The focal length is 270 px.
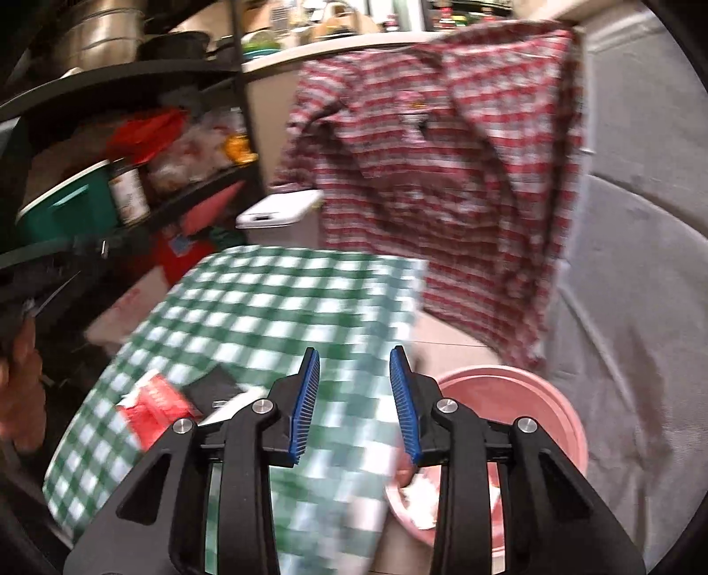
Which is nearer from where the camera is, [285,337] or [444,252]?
[285,337]

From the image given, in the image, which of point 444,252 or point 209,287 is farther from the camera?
point 444,252

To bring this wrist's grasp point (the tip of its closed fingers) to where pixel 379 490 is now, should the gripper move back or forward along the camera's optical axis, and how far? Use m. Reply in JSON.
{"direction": "forward", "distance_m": 0.064}

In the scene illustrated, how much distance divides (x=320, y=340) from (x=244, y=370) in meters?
0.108

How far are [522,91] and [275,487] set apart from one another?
631mm

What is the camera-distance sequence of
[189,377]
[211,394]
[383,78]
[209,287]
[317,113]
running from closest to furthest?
[211,394]
[189,377]
[209,287]
[383,78]
[317,113]

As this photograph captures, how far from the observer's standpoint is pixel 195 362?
1.076 ft

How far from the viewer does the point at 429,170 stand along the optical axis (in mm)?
584

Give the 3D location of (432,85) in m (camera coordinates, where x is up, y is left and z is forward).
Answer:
(0.456, -0.176, 0.461)

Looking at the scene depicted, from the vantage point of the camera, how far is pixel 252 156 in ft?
2.534

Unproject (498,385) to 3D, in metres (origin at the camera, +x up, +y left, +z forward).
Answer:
(-0.132, -0.200, 0.321)

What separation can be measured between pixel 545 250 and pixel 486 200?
16.9cm

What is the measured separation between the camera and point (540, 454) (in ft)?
0.167

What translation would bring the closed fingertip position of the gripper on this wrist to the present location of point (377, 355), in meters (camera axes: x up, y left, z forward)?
(-0.042, -0.027, 0.190)

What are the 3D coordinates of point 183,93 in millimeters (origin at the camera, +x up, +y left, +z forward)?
(675, 583, 604)

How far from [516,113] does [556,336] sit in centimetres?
37.7

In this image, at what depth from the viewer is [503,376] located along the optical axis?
0.316m

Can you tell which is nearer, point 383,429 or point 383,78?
point 383,429

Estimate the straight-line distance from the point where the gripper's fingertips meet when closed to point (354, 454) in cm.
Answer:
14.8

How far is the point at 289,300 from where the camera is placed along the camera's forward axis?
425 mm

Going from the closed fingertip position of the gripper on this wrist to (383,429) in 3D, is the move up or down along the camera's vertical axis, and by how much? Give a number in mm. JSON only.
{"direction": "down", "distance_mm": 100}

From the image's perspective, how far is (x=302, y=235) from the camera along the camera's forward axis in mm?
759

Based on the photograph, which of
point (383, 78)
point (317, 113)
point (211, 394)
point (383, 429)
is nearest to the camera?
point (383, 429)

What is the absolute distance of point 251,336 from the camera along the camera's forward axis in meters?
0.366

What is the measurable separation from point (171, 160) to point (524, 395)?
0.911 m

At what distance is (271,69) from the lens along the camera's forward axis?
0.617 m

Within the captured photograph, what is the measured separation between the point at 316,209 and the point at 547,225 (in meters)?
0.634
